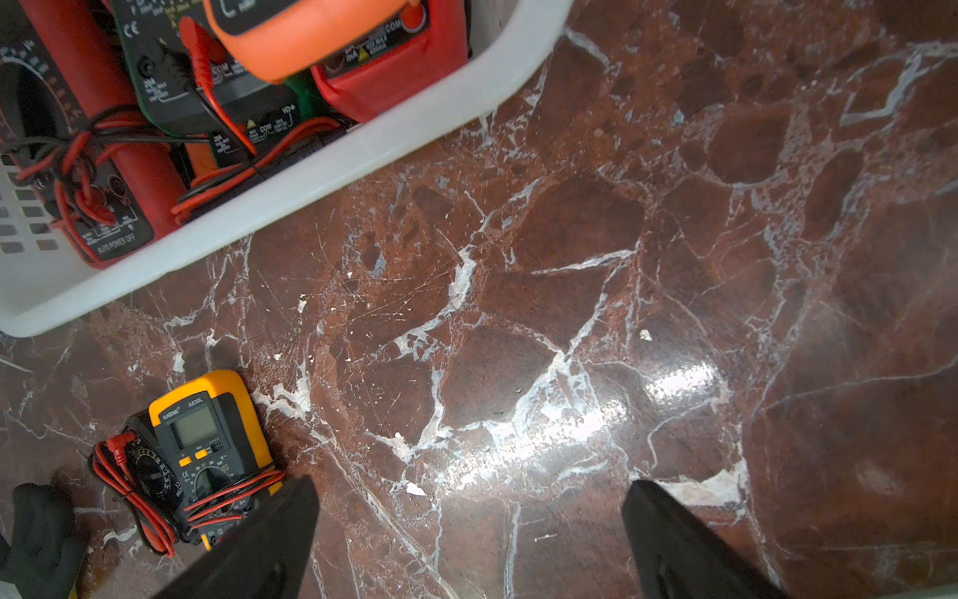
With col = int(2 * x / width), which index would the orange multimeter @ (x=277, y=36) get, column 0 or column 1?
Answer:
column 0
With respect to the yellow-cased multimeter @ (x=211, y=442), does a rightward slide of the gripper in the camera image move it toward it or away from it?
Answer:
away from it
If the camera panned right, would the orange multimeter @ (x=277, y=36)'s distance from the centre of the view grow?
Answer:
yes
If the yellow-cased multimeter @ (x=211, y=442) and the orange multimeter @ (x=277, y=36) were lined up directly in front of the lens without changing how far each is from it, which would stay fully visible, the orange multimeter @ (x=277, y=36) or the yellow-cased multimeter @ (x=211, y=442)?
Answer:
the orange multimeter
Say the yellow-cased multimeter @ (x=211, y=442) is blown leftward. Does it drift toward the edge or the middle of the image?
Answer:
the edge
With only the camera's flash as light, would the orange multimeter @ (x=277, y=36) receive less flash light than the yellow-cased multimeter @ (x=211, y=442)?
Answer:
no
